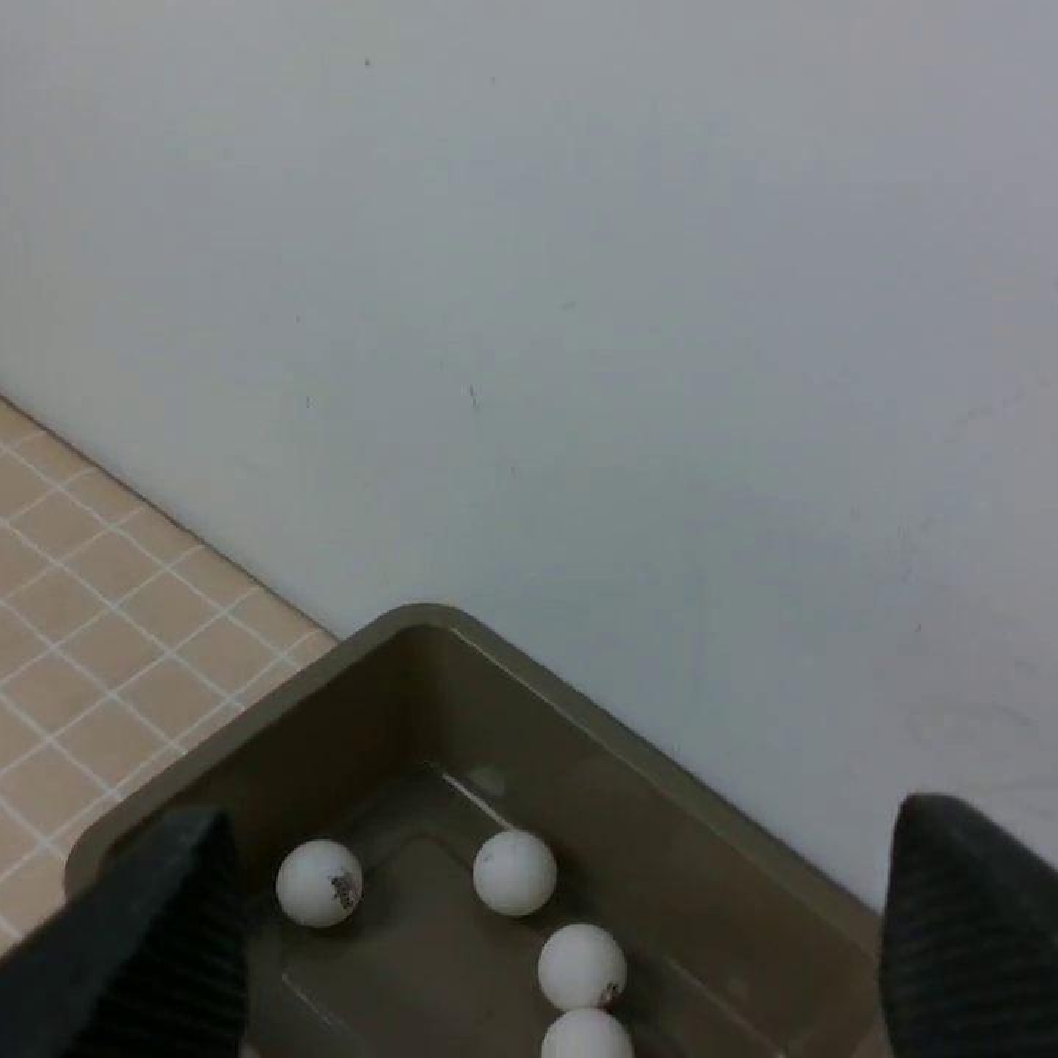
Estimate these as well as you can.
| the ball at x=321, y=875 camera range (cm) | 61.6 |
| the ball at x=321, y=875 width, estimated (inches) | 1.6 |
